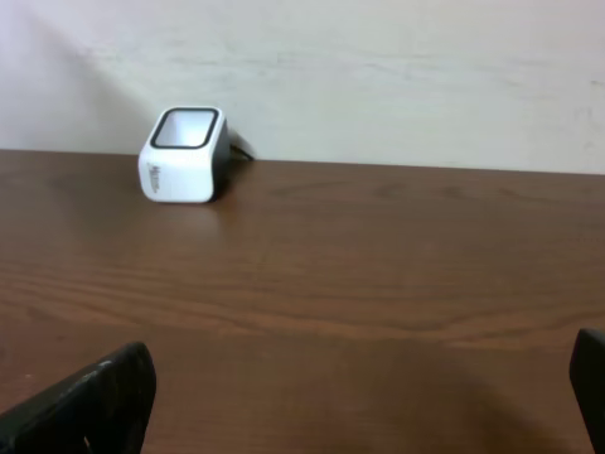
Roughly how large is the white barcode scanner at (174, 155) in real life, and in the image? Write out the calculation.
Real size ~ 10.5 cm
Edge pixels: (140, 155), (228, 155)
Apparent size = 228 - 140 = 88 px
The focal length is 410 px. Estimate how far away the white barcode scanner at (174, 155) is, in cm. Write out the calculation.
Distance = focal length * real size / apparent size = 410 * 10.5 / 88 = 48.9 cm
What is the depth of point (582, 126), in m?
0.56
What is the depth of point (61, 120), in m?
0.61
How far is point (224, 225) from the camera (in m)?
0.46
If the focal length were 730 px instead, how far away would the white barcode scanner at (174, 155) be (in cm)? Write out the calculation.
Distance = focal length * real size / apparent size = 730 * 10.5 / 88 = 87.1 cm
